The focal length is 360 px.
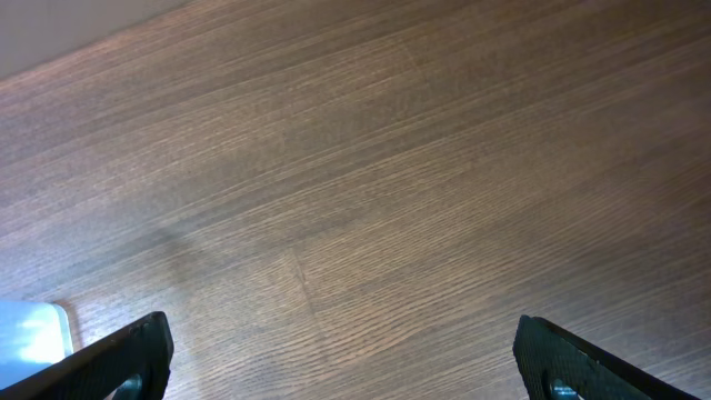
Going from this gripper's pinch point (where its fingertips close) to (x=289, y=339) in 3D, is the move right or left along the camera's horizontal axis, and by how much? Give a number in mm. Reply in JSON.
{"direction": "left", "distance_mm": 49}

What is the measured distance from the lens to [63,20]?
13.61 inches

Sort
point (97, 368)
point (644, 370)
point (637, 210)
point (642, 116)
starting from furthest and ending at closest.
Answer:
point (642, 116), point (637, 210), point (644, 370), point (97, 368)

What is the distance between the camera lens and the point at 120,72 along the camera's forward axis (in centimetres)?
36.2

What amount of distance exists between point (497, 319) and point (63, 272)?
1.181ft

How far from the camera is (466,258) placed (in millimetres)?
290

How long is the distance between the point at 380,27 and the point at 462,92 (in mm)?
108

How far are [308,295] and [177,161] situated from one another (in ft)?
0.565

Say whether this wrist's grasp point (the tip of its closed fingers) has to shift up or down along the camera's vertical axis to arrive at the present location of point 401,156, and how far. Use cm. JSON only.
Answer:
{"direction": "up", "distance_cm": 7.2}

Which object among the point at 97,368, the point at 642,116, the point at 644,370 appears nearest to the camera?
the point at 97,368

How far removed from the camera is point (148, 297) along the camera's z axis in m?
0.295

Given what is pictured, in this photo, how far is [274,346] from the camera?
27.9cm

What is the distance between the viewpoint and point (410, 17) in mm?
361

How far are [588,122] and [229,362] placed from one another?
0.364 m

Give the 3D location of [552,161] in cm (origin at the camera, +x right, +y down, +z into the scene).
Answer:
(17.3, -3.2, 30.9)

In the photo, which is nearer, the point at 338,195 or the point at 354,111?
the point at 338,195

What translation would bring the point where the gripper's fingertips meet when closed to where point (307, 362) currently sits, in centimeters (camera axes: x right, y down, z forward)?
(-3.4, 9.0, 17.9)

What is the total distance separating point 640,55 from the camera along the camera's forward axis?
1.097 feet

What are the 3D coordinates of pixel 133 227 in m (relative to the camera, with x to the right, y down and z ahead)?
(-0.191, 0.025, 0.313)

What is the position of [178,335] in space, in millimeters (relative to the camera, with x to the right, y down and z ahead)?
(-139, 109, 285)

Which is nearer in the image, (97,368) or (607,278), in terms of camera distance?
(97,368)

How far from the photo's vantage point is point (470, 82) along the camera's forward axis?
13.21 inches

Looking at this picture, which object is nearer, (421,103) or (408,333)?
(408,333)

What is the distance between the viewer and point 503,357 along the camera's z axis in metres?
0.268

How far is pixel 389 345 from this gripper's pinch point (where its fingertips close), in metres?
0.198

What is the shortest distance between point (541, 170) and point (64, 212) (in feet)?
1.385

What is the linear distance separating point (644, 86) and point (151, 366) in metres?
0.420
